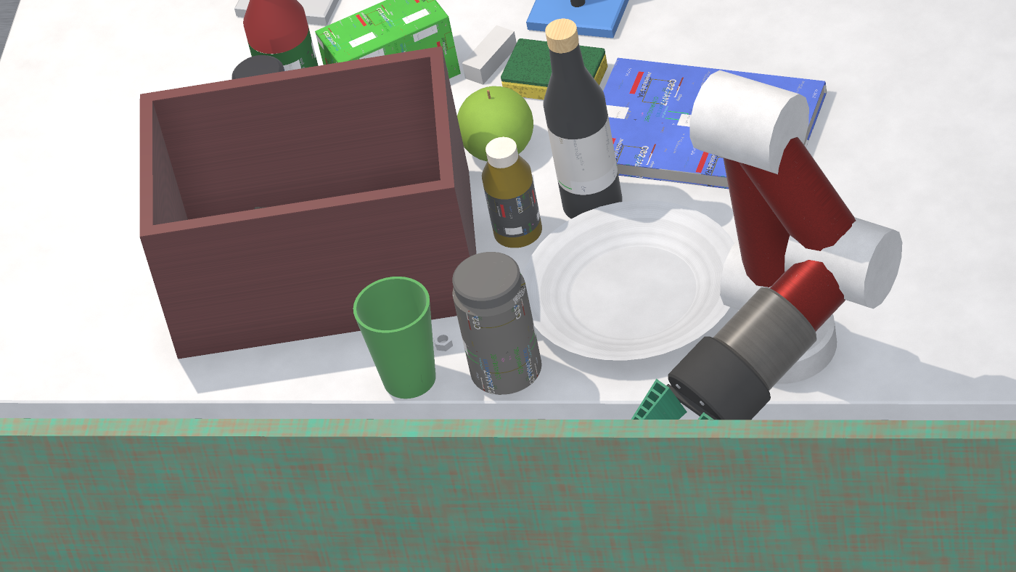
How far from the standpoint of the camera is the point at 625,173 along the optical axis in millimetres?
3567

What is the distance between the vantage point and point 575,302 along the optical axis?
11.320ft

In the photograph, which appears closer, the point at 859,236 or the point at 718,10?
the point at 859,236

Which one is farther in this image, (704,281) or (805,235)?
(704,281)

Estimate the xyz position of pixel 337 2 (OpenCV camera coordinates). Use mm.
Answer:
(-181, -302, 3814)

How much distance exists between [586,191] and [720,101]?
38.9cm

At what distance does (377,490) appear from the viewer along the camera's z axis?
3.069 m

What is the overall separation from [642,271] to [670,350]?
0.425 feet

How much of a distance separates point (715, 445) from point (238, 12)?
105.5 centimetres

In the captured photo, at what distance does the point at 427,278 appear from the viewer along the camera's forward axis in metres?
3.428

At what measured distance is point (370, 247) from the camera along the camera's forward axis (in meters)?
3.393

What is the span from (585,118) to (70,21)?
0.706m

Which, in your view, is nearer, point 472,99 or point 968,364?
point 968,364

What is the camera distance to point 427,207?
11.029ft

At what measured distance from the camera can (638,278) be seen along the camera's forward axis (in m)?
3.460

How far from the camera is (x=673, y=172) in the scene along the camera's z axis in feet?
11.624

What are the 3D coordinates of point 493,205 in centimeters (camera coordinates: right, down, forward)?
(-1.4, -7.9, 348.5)
